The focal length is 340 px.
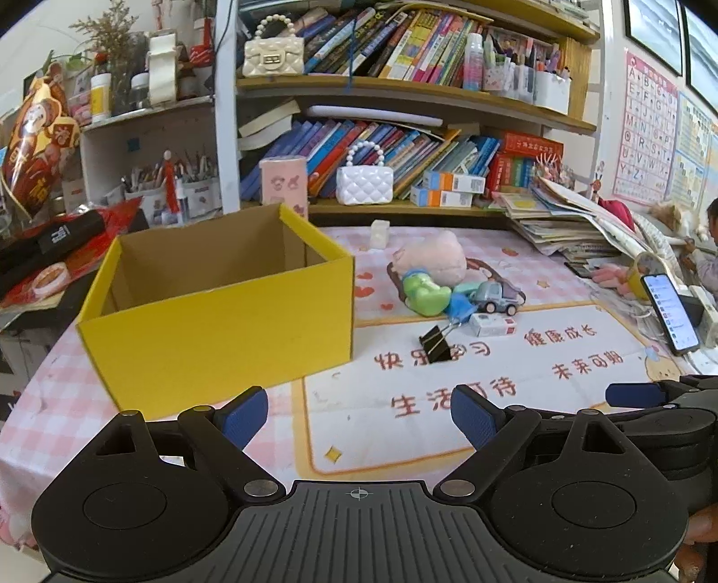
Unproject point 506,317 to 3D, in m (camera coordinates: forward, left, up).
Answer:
(0.396, -0.182, -0.011)

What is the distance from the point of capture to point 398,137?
697 millimetres

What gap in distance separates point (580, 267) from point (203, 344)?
68.3cm

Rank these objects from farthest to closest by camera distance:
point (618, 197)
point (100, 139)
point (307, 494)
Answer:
point (618, 197)
point (100, 139)
point (307, 494)

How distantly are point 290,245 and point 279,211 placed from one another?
5.1 cm

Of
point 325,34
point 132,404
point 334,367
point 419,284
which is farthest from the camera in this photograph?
point 325,34

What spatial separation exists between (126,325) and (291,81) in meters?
0.571

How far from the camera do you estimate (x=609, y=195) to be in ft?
3.499

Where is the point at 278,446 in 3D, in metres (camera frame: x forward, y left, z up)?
(0.249, 0.067, -0.111)

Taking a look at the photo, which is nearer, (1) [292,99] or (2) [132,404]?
(2) [132,404]

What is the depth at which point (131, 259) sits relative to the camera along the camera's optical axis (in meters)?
0.353

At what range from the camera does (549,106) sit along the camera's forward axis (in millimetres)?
597

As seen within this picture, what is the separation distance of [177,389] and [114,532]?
0.244m

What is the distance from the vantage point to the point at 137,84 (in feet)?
1.744

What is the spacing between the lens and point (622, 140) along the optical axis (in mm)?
933

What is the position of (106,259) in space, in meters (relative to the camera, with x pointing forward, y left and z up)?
(0.275, 0.268, 0.052)

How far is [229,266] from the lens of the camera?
434 millimetres

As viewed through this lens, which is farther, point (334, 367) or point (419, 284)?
point (419, 284)

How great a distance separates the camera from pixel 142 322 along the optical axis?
209 mm

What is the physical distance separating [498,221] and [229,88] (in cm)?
70.4

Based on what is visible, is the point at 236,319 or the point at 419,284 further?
the point at 419,284

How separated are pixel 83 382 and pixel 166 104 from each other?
0.597 metres

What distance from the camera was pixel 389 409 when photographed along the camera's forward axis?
29.0 cm
